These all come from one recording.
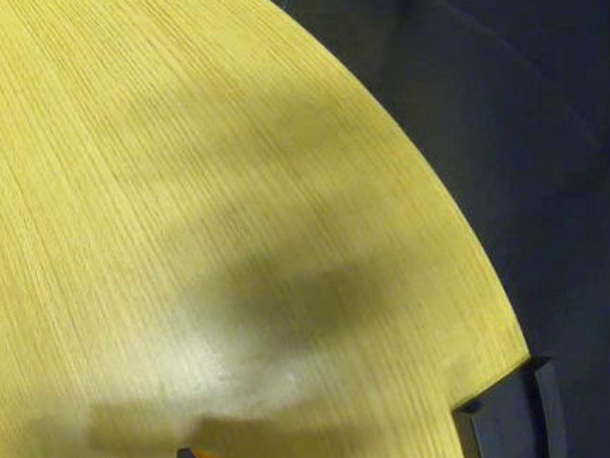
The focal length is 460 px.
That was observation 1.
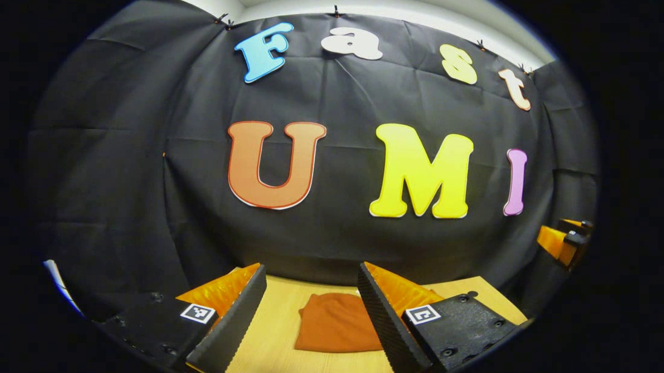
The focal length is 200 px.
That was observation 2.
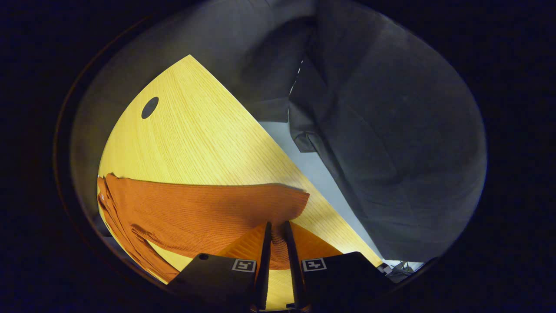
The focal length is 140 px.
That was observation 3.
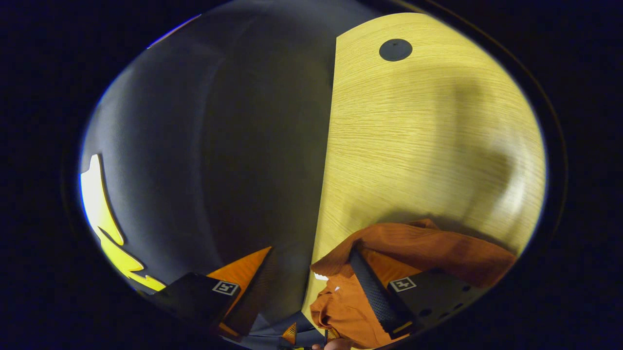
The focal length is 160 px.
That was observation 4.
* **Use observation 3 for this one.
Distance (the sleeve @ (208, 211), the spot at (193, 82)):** 21.9 centimetres.
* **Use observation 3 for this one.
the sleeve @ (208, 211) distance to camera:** 13.2 centimetres.
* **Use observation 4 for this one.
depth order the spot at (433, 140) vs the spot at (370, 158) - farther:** The spot at (370, 158).
